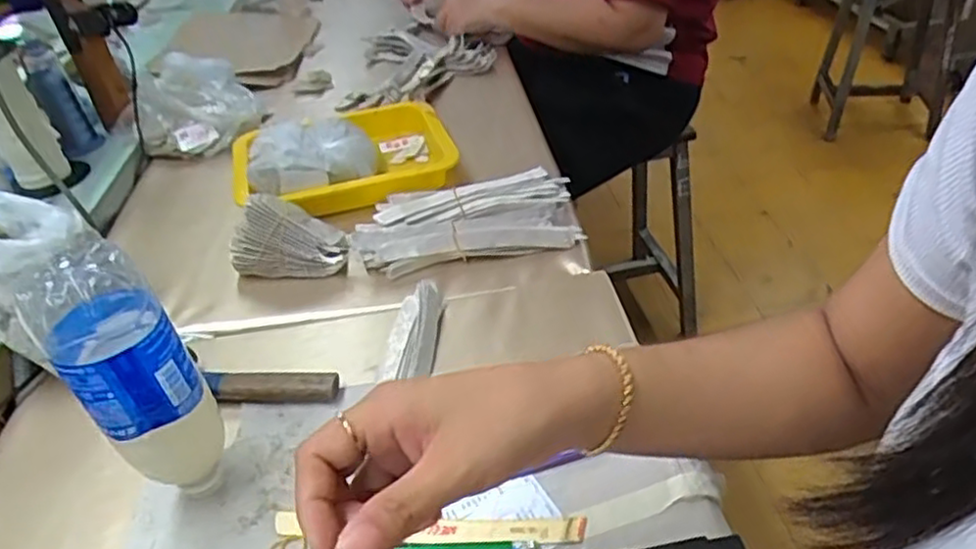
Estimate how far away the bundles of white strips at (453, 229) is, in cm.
75.0
